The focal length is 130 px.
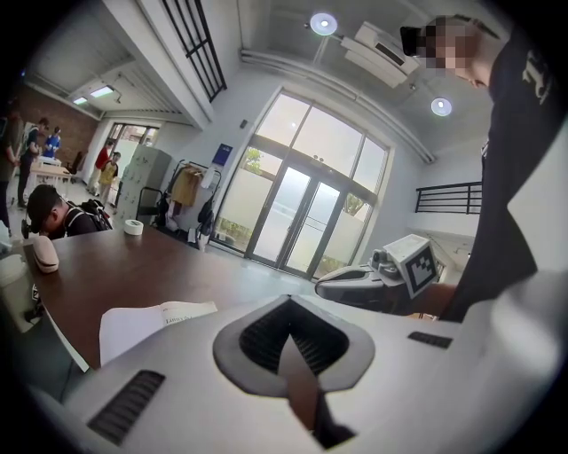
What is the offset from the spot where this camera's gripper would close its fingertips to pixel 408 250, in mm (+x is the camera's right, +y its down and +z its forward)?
(176, -20, 53)

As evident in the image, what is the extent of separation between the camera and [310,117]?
9.527ft

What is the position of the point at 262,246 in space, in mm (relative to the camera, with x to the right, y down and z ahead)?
(-599, 404, 3061)

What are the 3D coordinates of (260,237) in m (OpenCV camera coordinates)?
(-0.634, 0.196, 3.035)

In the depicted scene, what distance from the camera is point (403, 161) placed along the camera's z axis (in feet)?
9.792

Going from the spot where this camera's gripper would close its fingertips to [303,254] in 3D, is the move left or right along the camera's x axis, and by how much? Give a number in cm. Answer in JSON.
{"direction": "right", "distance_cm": 35.2}

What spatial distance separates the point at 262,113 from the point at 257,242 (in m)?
3.084

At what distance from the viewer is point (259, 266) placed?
9.600ft

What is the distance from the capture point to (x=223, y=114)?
2.372 meters

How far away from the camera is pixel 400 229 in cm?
312.7

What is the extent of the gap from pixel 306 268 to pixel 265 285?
265.1 cm

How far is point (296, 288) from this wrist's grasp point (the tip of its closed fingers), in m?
0.825

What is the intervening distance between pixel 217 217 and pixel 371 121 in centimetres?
480.3

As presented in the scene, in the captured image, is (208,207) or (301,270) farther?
(301,270)

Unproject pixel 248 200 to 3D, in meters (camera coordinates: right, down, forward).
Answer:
(-0.887, -0.633, 2.938)

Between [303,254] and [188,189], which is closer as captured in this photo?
[188,189]

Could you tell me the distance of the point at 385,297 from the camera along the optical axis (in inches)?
6.42

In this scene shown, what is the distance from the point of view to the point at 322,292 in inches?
8.00

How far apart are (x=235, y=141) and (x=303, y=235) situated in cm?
262.0

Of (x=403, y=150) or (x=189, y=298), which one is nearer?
(x=189, y=298)

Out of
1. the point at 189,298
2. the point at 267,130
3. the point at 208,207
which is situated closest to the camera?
the point at 189,298

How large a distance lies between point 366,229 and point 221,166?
148.34 inches

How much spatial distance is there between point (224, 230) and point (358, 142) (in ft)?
13.989

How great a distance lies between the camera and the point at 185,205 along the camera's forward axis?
2.442 m

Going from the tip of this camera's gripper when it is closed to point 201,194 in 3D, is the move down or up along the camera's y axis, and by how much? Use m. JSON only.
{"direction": "up", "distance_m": 0.773}

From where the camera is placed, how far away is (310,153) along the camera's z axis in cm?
299.3

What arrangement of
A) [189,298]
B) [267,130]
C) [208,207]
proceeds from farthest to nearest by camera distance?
1. [267,130]
2. [208,207]
3. [189,298]
